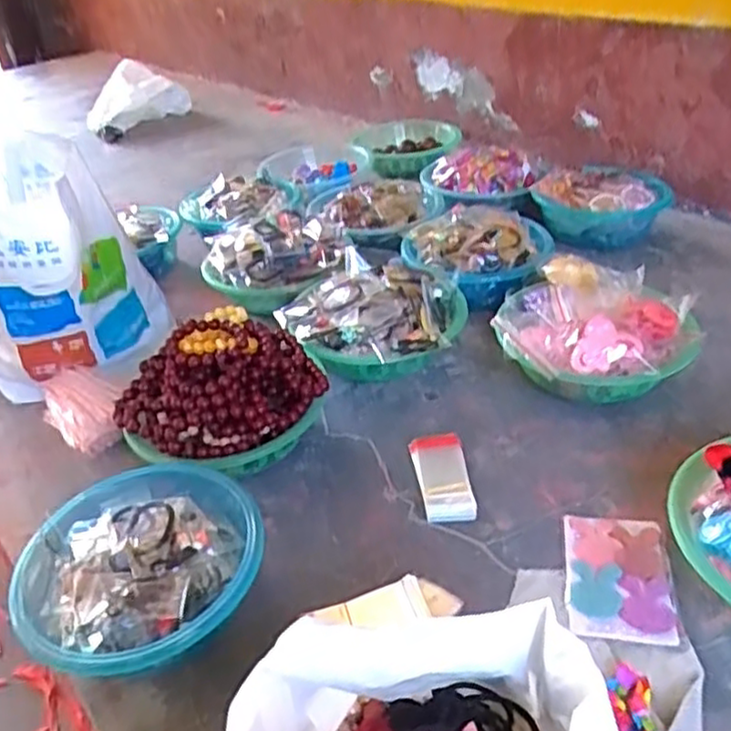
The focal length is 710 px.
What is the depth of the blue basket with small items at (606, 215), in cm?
121.3
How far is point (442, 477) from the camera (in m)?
0.778
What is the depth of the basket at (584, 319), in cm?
89.5
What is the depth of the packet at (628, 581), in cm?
66.9
